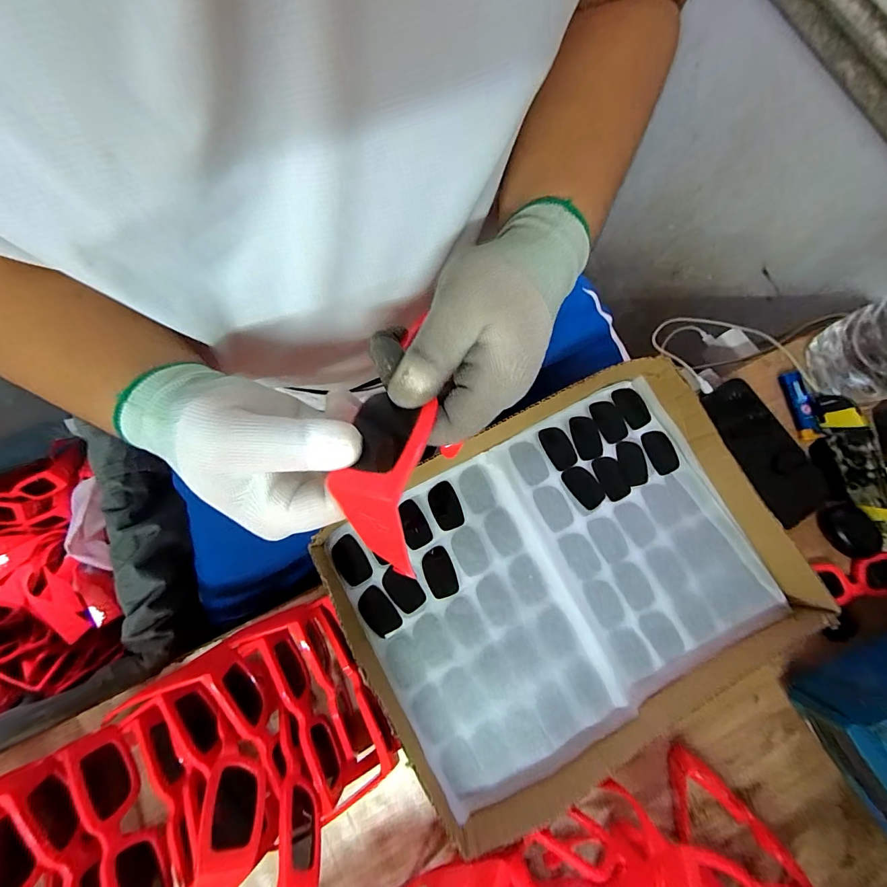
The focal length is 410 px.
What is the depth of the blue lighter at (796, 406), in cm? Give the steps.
Opposite edges: (787, 370), (814, 440)
Physical size ≈ 8.7 cm
Size in pixels = sqrt((814 - 787)^2 + (440 - 370)^2) = 75 px
Distance = focal length * physical size / size in pixels = 410 * 8.7 / 75 = 47.6 cm
